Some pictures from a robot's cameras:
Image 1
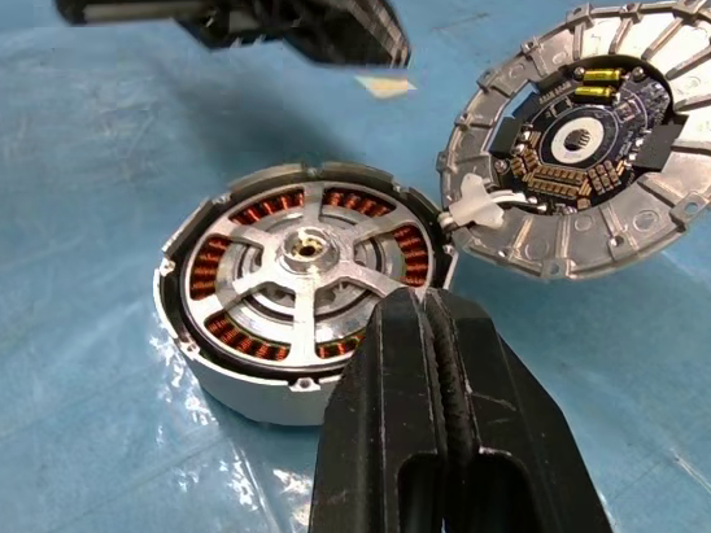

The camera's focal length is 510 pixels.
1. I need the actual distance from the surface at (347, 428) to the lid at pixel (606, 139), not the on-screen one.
Around 123 mm.
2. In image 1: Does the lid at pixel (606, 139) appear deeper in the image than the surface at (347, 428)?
Yes.
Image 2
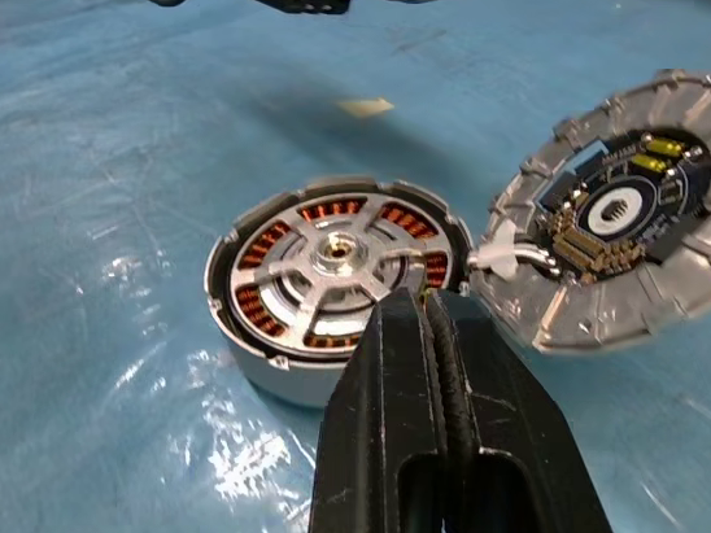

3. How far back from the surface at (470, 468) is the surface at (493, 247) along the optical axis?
Around 104 mm.
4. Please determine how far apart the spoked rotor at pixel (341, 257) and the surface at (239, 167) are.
Around 135 mm.
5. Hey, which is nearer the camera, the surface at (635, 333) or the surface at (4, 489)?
The surface at (635, 333).
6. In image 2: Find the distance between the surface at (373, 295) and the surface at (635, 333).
Around 80 mm.
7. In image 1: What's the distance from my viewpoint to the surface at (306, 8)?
Around 155 mm.
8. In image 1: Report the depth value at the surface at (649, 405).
Around 167 mm.
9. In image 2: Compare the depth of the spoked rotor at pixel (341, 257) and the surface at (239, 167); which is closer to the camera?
The spoked rotor at pixel (341, 257).
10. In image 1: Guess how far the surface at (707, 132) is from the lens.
Around 124 mm.
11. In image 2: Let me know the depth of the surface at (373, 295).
Around 169 mm.
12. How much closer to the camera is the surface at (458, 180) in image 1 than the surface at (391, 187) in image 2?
36 mm.
